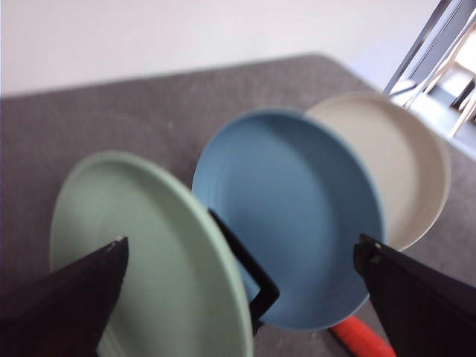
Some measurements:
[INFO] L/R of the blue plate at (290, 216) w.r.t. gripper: right
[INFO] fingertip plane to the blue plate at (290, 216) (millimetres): 173
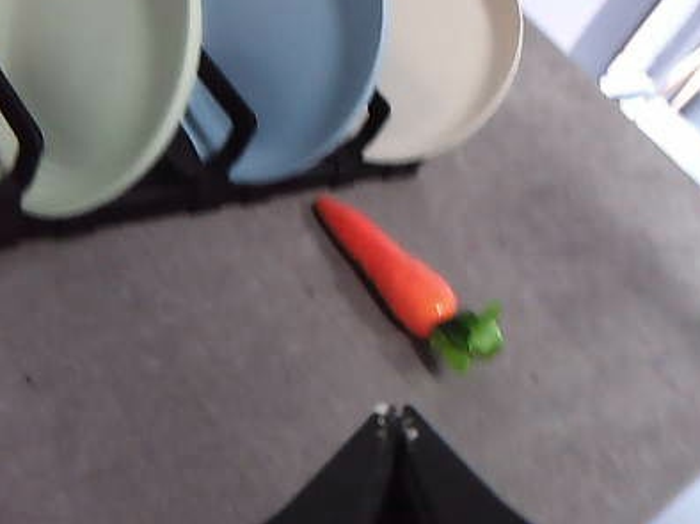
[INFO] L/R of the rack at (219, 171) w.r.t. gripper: left
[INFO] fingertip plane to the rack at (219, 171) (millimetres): 415
